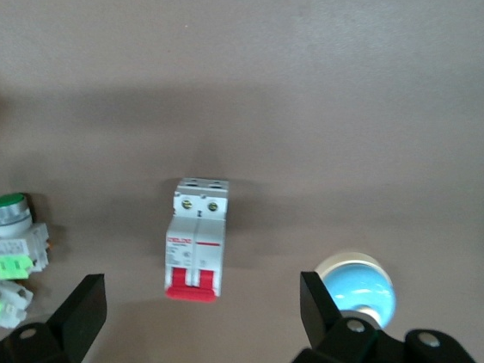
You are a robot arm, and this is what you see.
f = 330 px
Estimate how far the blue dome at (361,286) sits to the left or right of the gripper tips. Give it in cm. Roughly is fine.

Right: 12 cm.

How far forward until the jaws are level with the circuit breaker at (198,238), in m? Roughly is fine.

0.05 m.

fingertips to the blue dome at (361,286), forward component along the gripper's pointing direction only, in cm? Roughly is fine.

8 cm.

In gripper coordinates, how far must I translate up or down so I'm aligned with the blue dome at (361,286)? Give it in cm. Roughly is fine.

Down: 5 cm.

